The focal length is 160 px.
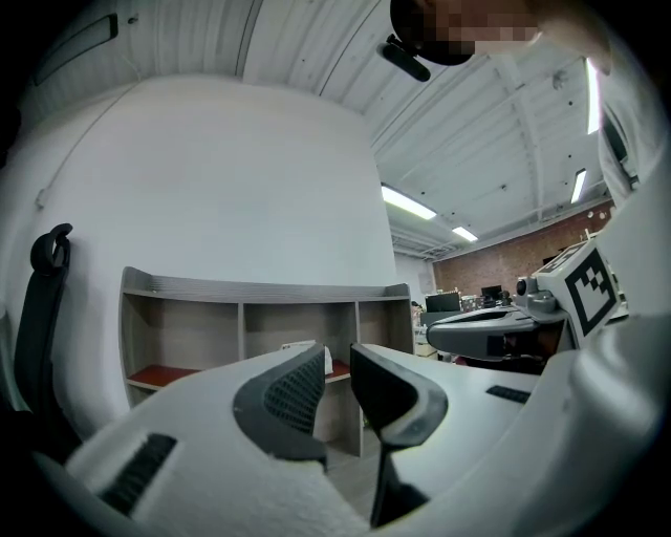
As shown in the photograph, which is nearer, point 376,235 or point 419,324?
point 376,235

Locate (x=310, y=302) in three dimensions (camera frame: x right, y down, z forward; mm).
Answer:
(-62, 88, 389)

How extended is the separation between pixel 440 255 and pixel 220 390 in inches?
232.01

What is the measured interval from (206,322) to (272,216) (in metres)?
0.399

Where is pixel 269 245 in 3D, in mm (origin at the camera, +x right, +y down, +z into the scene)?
(-217, -72, 500)

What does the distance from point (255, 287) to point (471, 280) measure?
18.912 feet

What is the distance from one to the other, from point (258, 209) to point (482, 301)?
2.955 meters

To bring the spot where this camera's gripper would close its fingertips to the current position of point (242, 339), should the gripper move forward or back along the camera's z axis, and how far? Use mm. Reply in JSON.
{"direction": "forward", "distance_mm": 187}

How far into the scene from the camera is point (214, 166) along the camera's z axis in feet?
1.500

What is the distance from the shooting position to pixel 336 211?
0.665 metres

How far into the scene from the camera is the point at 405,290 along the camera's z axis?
22.82 inches

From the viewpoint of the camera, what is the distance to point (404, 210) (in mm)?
2690

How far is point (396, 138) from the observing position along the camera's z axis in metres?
1.376

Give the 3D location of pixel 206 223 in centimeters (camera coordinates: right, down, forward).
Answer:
(-41.4, -14.0, 41.6)

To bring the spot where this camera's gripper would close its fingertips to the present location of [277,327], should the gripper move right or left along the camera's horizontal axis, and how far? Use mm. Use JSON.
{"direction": "left", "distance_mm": 187}

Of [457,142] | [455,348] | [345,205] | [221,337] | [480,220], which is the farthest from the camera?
[480,220]

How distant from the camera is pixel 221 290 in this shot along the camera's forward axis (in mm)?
392

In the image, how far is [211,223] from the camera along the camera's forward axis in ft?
1.390

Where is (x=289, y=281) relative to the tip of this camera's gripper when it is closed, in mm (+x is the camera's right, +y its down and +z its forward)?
(-157, -8, 394)

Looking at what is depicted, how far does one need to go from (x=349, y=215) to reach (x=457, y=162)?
2.111 metres

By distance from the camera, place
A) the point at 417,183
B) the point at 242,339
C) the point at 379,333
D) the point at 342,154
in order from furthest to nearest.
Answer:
1. the point at 417,183
2. the point at 342,154
3. the point at 379,333
4. the point at 242,339

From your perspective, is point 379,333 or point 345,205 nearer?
point 379,333

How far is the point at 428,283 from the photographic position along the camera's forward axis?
4.482 metres

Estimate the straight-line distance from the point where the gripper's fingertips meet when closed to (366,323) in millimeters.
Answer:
532

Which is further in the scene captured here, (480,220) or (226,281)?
(480,220)

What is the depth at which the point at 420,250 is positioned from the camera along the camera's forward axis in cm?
430.8

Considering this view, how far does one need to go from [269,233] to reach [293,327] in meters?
0.321
